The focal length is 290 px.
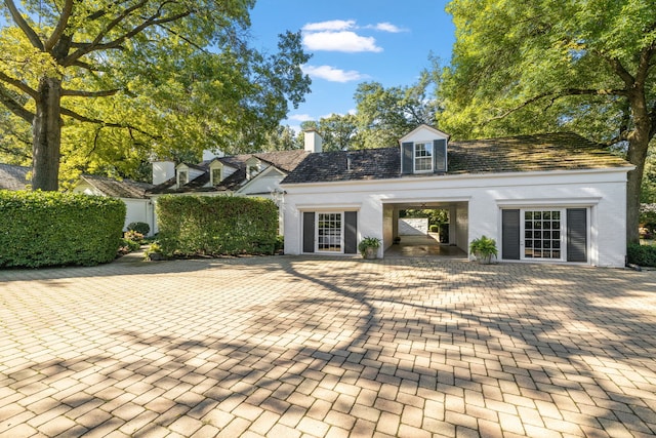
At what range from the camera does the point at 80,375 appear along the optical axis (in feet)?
10.7

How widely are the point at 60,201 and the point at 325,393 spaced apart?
1200 centimetres

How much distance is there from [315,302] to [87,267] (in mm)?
9523

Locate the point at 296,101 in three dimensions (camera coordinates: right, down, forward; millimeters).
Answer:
(-1483, -5593, 13742)

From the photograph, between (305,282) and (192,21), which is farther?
(192,21)

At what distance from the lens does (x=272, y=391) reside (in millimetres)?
3018

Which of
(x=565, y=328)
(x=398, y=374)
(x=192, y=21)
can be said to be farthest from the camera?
(x=192, y=21)

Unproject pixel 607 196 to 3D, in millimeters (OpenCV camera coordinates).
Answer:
(10397, -839, 10781)

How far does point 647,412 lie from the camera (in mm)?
2713

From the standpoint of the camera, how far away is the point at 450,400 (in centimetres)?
287

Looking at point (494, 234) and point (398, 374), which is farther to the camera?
point (494, 234)

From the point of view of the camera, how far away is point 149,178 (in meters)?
36.7

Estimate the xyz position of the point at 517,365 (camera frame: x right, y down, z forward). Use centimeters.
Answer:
(233, 180, 356)

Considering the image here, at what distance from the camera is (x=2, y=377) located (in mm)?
3193

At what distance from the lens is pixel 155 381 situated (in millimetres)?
3189

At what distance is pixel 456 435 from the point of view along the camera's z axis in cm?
241

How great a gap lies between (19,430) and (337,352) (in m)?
3.08

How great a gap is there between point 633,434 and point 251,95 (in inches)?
543

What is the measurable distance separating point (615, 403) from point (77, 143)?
71.8ft

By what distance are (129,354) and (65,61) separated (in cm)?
1379

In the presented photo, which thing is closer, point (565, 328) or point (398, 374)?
point (398, 374)

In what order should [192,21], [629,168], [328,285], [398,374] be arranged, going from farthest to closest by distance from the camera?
[192,21], [629,168], [328,285], [398,374]

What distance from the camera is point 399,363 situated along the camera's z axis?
3605mm
